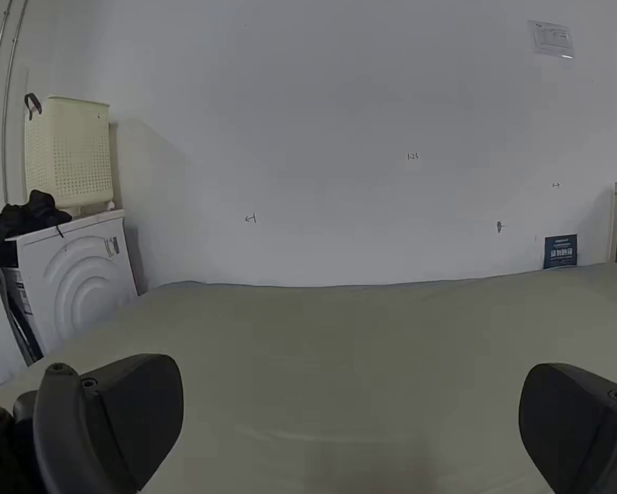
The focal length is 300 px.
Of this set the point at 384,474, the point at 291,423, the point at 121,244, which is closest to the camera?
the point at 384,474

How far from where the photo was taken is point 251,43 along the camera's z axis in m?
1.02

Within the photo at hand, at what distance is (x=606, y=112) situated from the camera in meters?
0.76

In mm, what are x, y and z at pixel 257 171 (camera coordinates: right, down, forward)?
(-202, -288, 1141)

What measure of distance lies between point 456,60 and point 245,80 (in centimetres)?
82.2

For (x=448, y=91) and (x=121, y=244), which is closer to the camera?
(x=448, y=91)

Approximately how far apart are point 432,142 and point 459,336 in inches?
27.18

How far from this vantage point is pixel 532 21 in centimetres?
74.7

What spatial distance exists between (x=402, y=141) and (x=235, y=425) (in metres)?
0.99

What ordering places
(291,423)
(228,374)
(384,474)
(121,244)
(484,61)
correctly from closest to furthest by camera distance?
1. (384,474)
2. (291,423)
3. (228,374)
4. (484,61)
5. (121,244)

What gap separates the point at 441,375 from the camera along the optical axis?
534 millimetres

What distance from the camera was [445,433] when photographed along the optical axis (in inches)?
15.26

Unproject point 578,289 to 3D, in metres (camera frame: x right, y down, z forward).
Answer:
(0.867, 0.163, 0.708)

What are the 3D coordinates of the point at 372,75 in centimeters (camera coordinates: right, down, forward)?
(21.7, -62.5, 96.3)

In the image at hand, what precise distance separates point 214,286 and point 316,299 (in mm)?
479

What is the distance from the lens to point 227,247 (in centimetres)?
124.4

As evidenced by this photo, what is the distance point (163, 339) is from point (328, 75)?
1.04 m

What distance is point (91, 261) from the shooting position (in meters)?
1.01

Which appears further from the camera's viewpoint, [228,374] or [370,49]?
[370,49]

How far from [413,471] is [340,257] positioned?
865 mm

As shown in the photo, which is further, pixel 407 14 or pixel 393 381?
pixel 407 14

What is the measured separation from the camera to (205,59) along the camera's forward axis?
106.9cm

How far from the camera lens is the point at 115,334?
81.8cm
